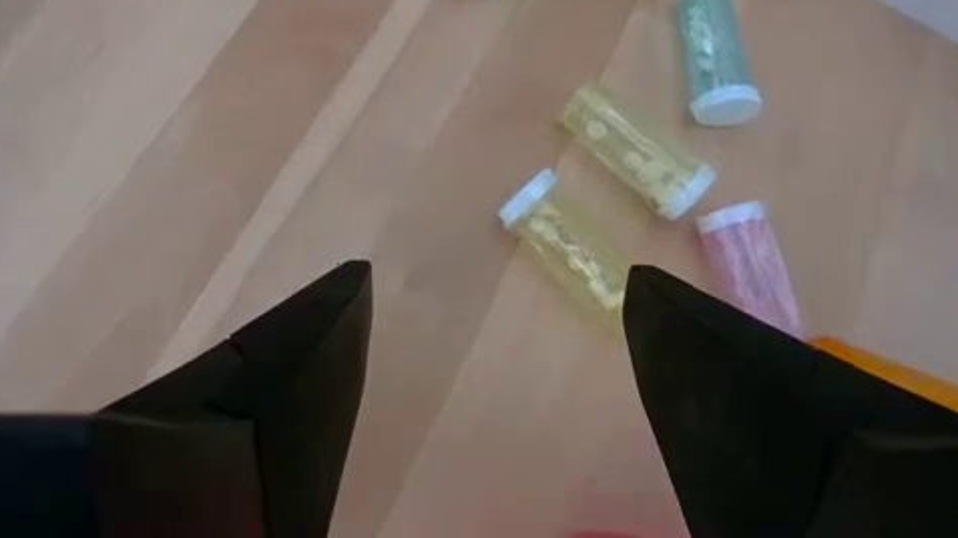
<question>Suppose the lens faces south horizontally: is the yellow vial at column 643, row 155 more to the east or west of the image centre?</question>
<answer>west</answer>
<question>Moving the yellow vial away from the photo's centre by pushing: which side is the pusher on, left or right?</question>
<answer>left</answer>
